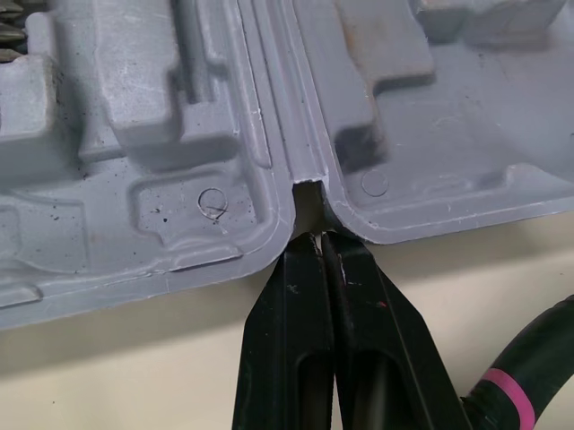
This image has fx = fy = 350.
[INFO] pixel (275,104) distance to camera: 9.0 centimetres
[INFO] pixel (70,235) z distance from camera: 9.4 centimetres
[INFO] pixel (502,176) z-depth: 10.3 centimetres
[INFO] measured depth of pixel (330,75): 9.5 centimetres
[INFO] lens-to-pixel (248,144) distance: 8.8 centimetres
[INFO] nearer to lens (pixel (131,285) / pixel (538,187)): pixel (131,285)
